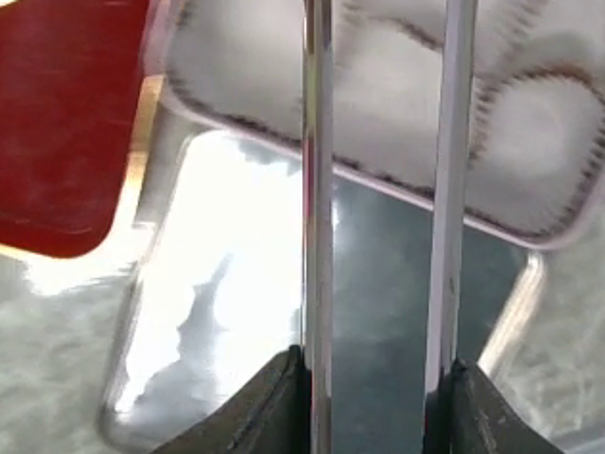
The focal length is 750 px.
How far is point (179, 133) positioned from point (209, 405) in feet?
0.47

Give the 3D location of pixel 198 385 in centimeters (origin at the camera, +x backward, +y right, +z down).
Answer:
(-39.2, -5.3, 8.2)

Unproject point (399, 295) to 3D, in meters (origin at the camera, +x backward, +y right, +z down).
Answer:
(-0.374, 0.049, 0.035)

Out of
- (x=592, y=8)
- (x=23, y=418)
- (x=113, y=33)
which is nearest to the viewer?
(x=592, y=8)

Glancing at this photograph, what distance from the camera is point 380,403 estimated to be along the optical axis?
396mm

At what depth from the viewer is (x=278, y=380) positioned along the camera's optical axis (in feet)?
0.41

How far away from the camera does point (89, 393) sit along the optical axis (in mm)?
394

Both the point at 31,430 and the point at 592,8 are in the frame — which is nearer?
the point at 592,8

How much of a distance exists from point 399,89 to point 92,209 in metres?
0.15

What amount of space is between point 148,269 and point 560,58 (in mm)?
211

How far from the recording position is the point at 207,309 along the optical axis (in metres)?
0.38

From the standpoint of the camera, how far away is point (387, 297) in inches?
14.73

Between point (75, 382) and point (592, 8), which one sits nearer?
point (592, 8)

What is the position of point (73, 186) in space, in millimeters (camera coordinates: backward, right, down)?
(-352, -100, -17)

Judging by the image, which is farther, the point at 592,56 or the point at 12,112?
the point at 12,112

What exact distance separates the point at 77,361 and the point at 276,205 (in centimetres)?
12.9

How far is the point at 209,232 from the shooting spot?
1.191 ft

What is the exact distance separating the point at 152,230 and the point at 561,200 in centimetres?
18.8

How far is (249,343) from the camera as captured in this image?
384 mm

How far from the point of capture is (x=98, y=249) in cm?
34.8

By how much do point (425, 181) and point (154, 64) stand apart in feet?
0.38

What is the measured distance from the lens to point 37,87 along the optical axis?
1.108 feet

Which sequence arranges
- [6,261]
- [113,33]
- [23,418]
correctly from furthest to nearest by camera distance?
[23,418] → [6,261] → [113,33]
